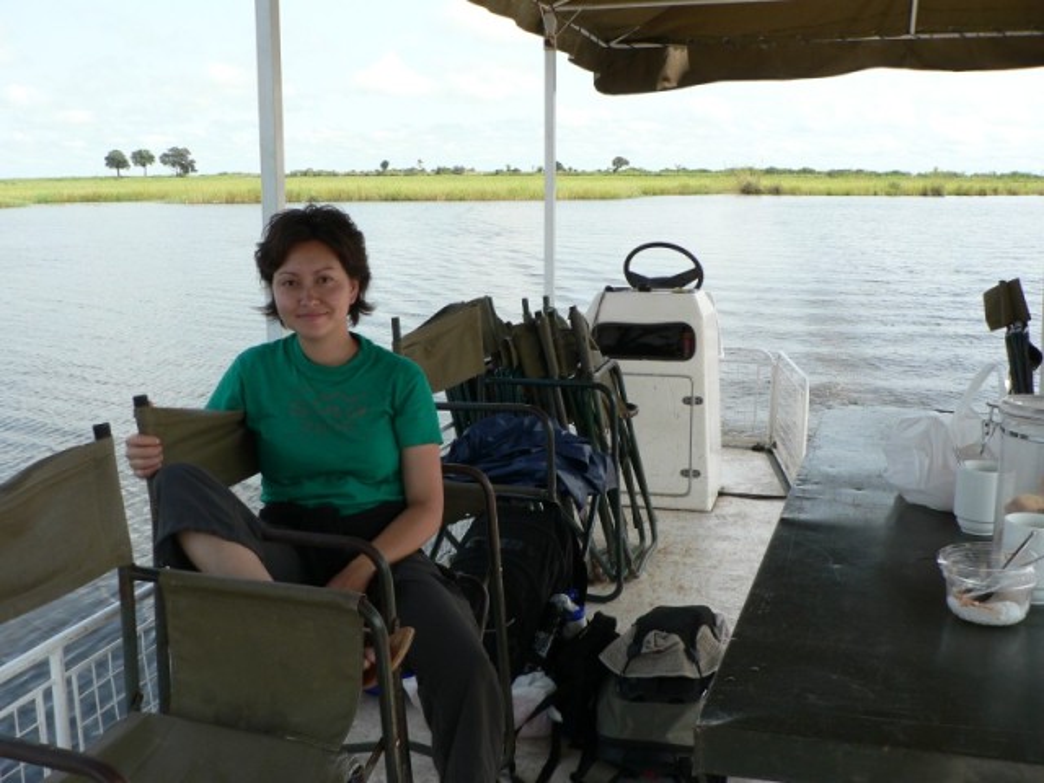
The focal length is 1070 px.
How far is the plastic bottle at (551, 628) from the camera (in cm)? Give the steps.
Edges: (573, 602), (536, 660)
Physical size ≈ 16.8 cm
Size in pixels = √((573 − 536)² + (660 − 602)²) = 69 px
Depth = focal length × physical size ÷ size in pixels = 1070 × 16.8 ÷ 69 = 260.5 cm
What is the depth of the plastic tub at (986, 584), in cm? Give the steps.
Edges: (942, 579), (1036, 579)
Physical size ≈ 11.8 cm
Size in pixels = 1036 − 942 = 94 px
Depth = focal length × physical size ÷ size in pixels = 1070 × 11.8 ÷ 94 = 134.3 cm
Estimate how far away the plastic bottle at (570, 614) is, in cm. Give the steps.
Edges: (562, 593), (576, 635)
Physical size ≈ 11.0 cm
Size in pixels = √((576 − 562)² + (635 − 593)²) = 44 px
Depth = focal length × physical size ÷ size in pixels = 1070 × 11.0 ÷ 44 = 267.5 cm
